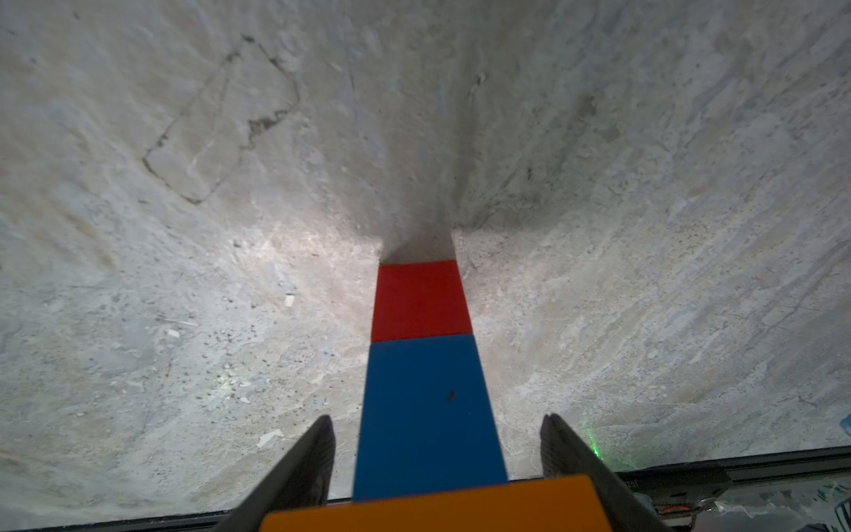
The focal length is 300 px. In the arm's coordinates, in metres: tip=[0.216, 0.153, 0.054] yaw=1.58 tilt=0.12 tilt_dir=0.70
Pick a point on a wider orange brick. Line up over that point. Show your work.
Wider orange brick: at (437, 506)
Where the gripper would land: (426, 317)
Offset right in the image ≈ -0.002 m
Offset up in the image ≈ 0.029 m (as if seen from straight overhead; perspective puts the point's pixel below the landing spot)
Image right, in the arm's axes = (cos(yaw), sin(yaw)) = (cos(1.58), sin(1.58)) = (-0.009, 1.000)
Image up, in the arm's axes = (-sin(yaw), cos(yaw)) = (-1.000, -0.009)
Move = offset right × image right + offset up × image up = -0.002 × (-0.009, 1.000) + 0.029 × (-1.000, -0.009) = (-0.029, -0.002) m
New position = tip + move = (0.216, 0.153) + (-0.029, -0.002) = (0.187, 0.151) m
Length of the move = √((-0.029)² + (-0.002)²) = 0.029 m
Lined up to begin with (within 0.02 m)? 0.029 ≥ 0.02, so no
